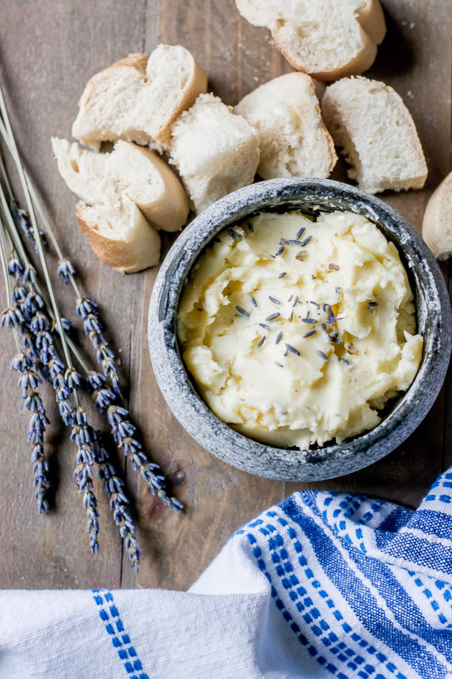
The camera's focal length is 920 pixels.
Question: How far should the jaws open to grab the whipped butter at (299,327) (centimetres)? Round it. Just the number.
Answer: 8

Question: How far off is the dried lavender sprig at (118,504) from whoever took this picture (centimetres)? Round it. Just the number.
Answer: 37

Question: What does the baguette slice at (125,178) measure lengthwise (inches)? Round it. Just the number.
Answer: 2

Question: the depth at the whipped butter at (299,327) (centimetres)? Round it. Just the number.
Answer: 31

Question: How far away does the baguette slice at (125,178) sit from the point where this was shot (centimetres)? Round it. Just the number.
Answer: 37

